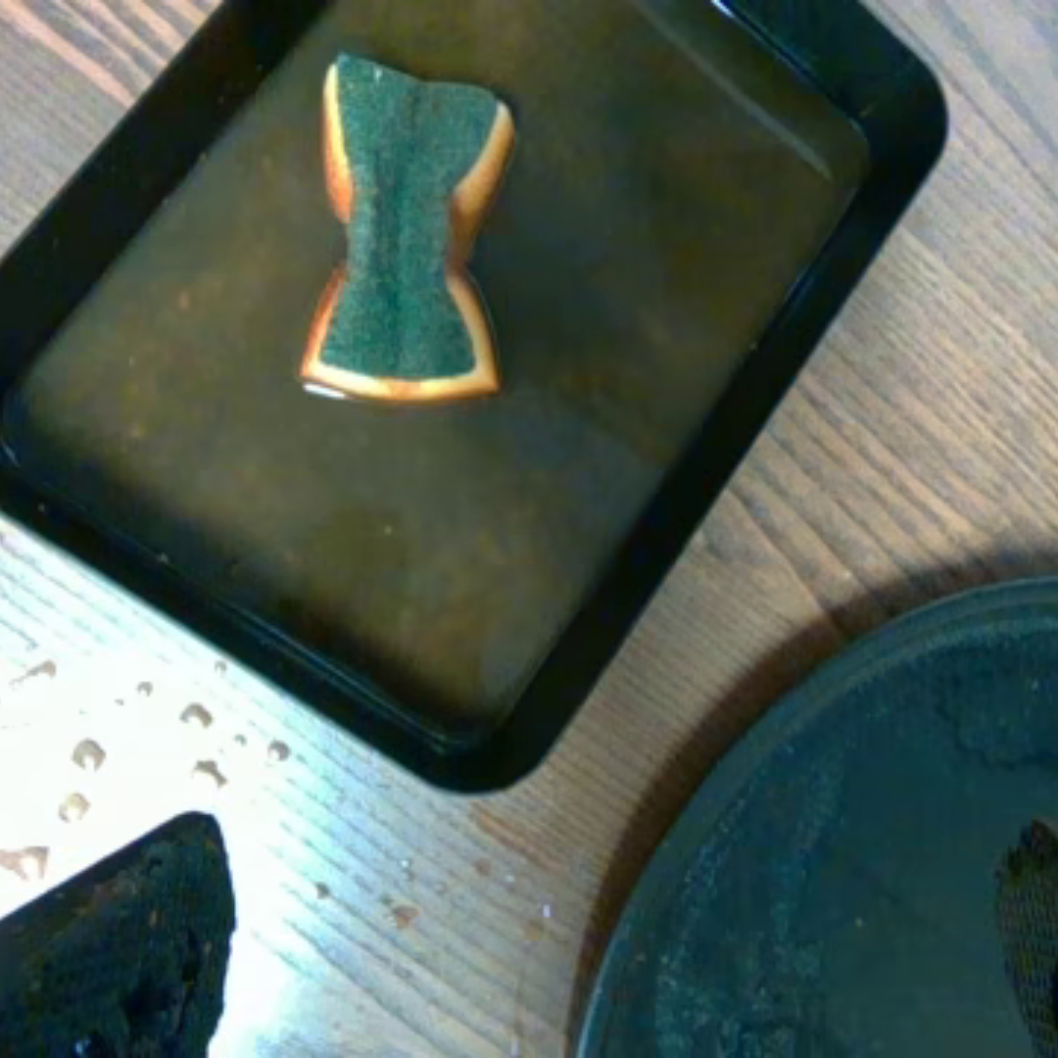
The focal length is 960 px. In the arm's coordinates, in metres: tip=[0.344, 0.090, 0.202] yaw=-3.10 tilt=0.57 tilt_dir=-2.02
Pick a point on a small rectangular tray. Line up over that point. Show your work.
Small rectangular tray: pixel (415, 553)
Where the gripper would land: (418, 663)
Gap right in the image ≈ -0.002 m
Gap up in the image ≈ 0.034 m
Image right, in the arm's axes = (cos(yaw), sin(yaw)) = (cos(-3.10), sin(-3.10)) = (-0.999, -0.042)
Image up, in the arm's axes = (-sin(yaw), cos(yaw)) = (0.042, -0.999)
Move = gap right × image right + gap up × image up = -0.002 × (-0.999, -0.042) + 0.034 × (0.042, -0.999) = (0.003, -0.034) m
New position = tip + move = (0.344, 0.090) + (0.003, -0.034) = (0.347, 0.056) m
Length of the move = √(0.003² + (-0.034)²) = 0.034 m
Lined up to begin with (within 0.02 m)? 0.034 ≥ 0.02, so no
